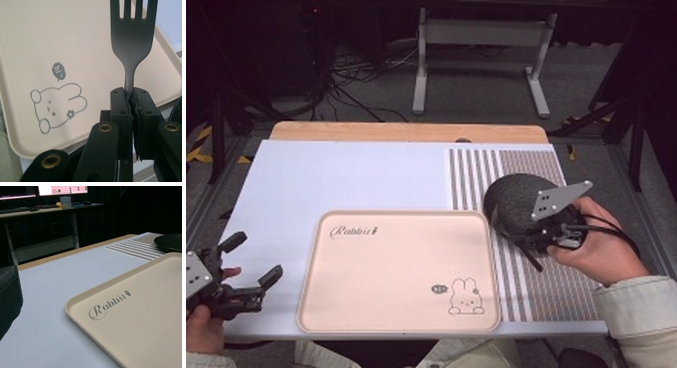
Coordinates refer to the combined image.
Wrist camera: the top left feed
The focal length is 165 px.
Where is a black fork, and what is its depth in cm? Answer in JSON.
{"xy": [133, 34], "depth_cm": 9.6}
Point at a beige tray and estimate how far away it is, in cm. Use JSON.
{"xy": [67, 45], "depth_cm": 27.7}
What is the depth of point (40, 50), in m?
0.27
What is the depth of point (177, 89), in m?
0.25
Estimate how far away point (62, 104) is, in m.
0.24
